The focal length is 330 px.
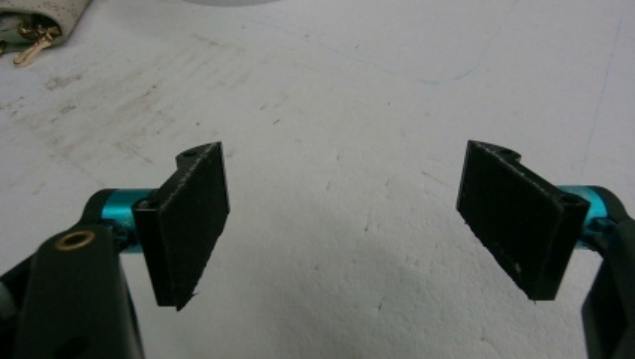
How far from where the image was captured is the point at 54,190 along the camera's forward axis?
0.512ft

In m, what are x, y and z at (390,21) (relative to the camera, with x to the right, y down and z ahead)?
(0.054, -0.117, 0.240)

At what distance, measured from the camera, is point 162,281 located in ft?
0.244

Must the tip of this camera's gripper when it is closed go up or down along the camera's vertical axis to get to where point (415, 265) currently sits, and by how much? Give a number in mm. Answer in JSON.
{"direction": "down", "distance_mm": 28}

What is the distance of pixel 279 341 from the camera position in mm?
116

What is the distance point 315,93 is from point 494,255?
137 mm

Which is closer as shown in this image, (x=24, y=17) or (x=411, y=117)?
(x=411, y=117)

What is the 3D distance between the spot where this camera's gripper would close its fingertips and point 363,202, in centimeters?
3.9

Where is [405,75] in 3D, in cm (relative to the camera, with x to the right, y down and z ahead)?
(5.5, -6.5, 20.3)

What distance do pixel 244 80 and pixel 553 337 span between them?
19.6 centimetres

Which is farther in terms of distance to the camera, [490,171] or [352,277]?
[352,277]

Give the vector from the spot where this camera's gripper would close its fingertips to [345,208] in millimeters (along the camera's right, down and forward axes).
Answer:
(4, 7, 35)

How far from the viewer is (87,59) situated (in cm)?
22.1

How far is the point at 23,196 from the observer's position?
0.154 metres

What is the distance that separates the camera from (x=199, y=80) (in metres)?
0.204

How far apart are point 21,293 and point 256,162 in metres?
0.109

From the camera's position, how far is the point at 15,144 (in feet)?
0.573

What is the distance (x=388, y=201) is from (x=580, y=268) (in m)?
0.079

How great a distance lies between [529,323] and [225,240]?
12.2 cm

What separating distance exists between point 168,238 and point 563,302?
14.0cm

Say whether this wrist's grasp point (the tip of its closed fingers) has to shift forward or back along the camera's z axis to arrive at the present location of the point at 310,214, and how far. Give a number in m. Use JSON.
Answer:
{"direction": "forward", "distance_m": 0.034}

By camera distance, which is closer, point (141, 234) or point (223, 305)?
point (141, 234)

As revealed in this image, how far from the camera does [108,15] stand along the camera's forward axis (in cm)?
25.5

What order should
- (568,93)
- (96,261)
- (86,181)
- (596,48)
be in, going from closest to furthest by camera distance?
(96,261) < (86,181) < (568,93) < (596,48)

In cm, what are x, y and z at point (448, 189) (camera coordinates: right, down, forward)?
(6.2, 0.5, 15.3)

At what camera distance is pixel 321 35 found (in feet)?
0.759

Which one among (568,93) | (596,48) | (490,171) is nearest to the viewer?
(490,171)
